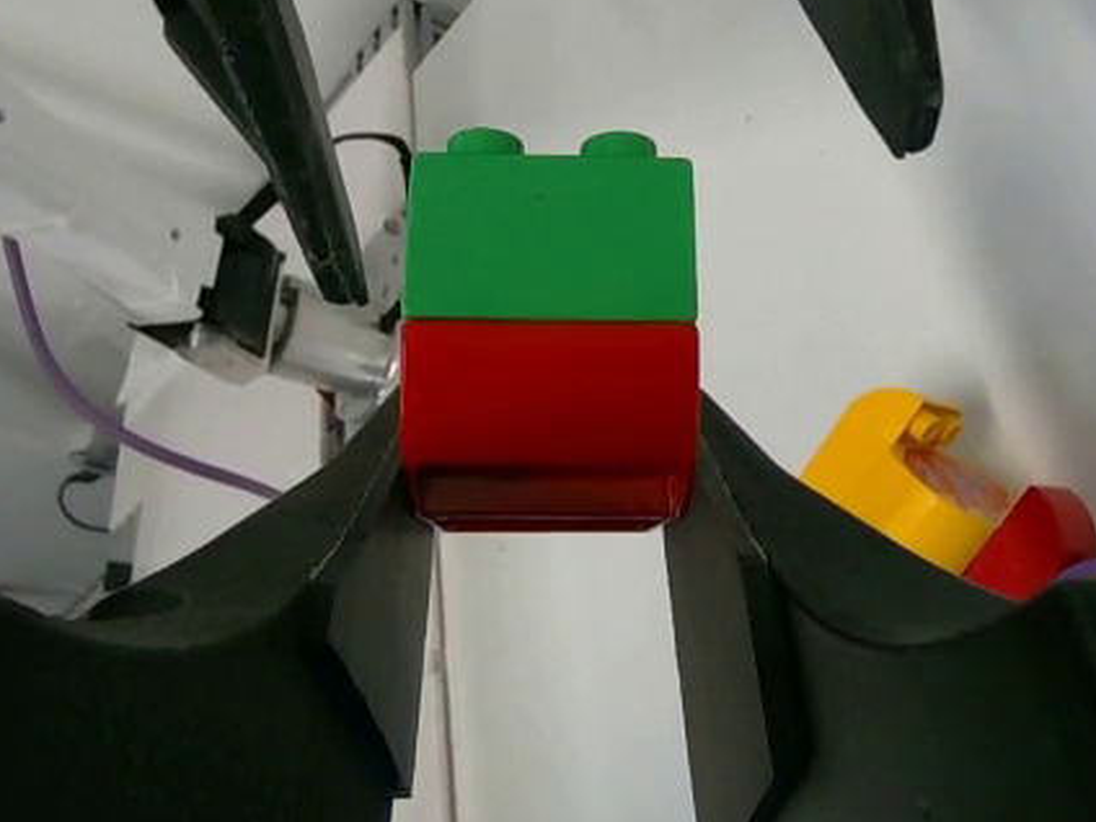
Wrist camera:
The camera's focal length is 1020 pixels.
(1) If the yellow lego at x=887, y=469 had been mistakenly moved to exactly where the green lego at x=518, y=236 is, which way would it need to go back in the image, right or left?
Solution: right
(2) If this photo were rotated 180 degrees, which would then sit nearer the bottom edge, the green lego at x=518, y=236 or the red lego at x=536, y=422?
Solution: the green lego
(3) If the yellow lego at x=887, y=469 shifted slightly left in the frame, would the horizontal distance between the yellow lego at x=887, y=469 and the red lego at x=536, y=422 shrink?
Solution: yes
